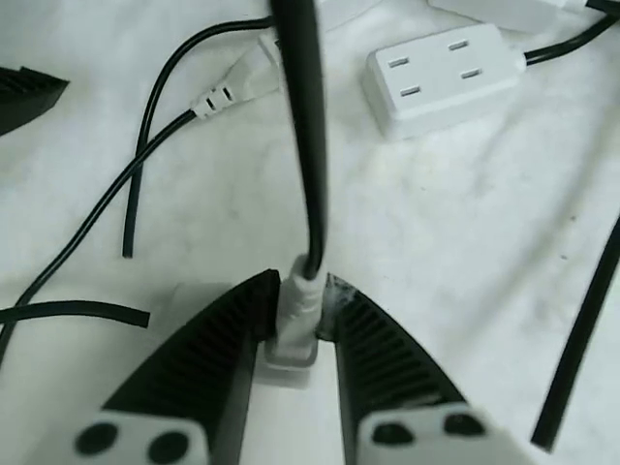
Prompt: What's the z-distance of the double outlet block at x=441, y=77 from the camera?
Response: 5.9 inches

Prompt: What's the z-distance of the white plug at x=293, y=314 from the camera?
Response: 4.8 inches

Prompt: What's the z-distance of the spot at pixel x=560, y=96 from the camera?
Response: 6.1 inches

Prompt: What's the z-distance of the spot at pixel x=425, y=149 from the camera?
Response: 6.1 inches

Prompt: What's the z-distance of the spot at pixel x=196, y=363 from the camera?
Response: 3.7 inches

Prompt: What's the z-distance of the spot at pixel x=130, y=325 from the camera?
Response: 5.8 inches

